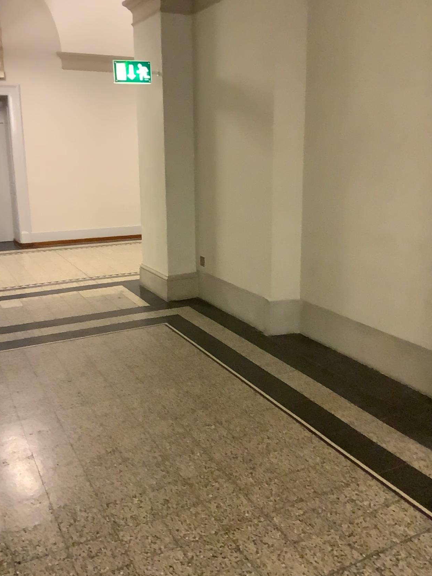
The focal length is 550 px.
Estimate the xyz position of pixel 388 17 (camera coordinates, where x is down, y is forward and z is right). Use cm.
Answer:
(-170, 338, 108)

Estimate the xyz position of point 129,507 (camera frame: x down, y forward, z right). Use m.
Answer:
(0.96, 2.46, -0.38)

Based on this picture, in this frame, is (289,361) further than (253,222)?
No

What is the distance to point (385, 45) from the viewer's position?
135 inches

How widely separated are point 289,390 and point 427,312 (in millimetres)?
997

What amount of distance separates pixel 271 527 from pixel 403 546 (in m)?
0.52

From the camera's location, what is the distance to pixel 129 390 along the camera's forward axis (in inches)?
142

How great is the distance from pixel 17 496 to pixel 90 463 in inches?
14.8

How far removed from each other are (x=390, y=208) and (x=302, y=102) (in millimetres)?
1238

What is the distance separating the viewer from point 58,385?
12.0 feet

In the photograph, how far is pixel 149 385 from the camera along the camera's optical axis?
3.69 m

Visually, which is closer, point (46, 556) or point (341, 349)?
point (46, 556)

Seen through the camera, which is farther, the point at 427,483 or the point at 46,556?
the point at 427,483

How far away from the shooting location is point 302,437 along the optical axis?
9.97 ft

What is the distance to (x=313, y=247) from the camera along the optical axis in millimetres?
4428

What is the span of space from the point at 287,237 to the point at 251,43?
5.21 feet

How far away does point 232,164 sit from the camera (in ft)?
16.0

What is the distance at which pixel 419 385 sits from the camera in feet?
11.6

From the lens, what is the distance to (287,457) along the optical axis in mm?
2841

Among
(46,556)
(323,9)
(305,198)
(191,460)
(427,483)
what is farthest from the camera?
(305,198)

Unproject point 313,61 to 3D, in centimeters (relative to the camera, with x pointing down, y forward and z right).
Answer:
(-172, 412, 74)

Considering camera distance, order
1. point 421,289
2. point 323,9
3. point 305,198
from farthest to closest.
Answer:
1. point 305,198
2. point 323,9
3. point 421,289

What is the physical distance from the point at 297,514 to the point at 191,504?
46 cm
